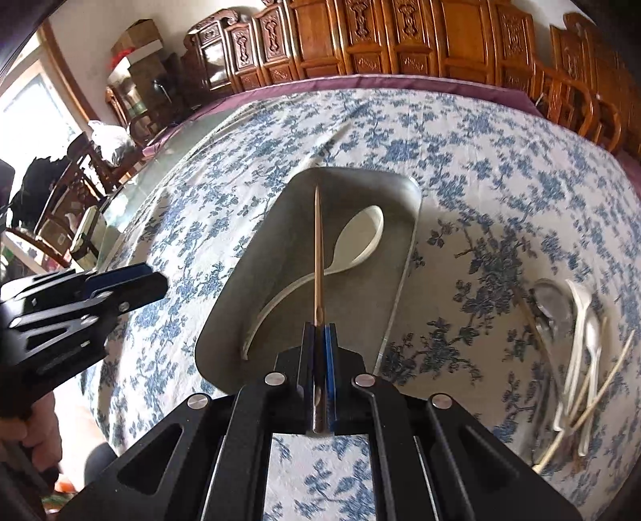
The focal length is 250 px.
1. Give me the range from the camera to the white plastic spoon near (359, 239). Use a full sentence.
The scene depth at the white plastic spoon near (359, 239) is 21.3 cm.
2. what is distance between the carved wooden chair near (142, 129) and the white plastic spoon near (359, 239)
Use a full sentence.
The segment joining the carved wooden chair near (142, 129) and the white plastic spoon near (359, 239) has a length of 172.5 cm.
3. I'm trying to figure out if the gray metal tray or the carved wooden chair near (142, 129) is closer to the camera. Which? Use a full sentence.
Of the gray metal tray and the carved wooden chair near (142, 129), the camera is closer to the gray metal tray.
